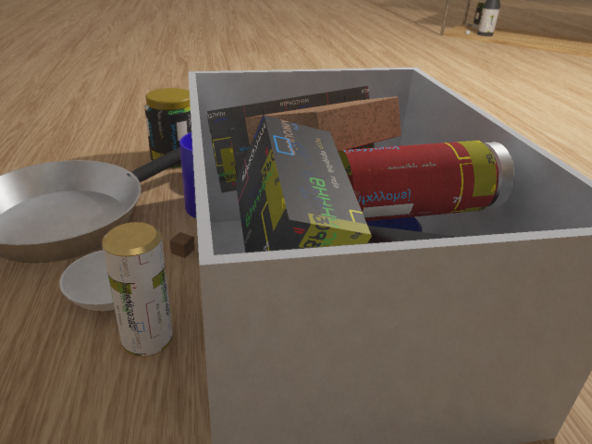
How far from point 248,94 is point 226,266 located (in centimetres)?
39.7

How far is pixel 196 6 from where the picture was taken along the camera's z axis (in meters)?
2.39

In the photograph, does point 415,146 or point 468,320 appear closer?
point 468,320

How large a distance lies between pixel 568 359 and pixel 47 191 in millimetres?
724

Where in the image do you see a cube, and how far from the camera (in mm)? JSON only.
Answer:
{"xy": [182, 244], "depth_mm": 626}

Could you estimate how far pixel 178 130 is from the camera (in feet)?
2.71

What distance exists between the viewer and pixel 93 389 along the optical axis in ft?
1.49

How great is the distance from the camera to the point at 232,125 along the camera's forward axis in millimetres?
494

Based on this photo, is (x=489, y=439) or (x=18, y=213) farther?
(x=18, y=213)

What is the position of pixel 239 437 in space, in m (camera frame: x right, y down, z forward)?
(-0.042, 0.158, 0.357)

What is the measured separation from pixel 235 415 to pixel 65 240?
0.36m

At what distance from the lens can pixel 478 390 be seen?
1.256 feet

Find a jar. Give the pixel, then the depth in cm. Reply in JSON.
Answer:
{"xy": [166, 119], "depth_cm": 81.1}

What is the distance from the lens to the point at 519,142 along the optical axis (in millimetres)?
452

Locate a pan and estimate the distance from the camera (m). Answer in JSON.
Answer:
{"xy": [55, 207], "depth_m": 0.722}

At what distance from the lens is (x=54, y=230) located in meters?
0.67

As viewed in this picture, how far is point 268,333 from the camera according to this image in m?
0.31

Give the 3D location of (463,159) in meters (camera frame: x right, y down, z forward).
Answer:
(0.142, -0.053, 0.421)

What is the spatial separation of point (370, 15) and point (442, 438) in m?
2.27

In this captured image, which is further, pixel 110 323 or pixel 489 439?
pixel 110 323

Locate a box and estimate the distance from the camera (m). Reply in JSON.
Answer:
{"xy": [296, 191], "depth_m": 0.328}
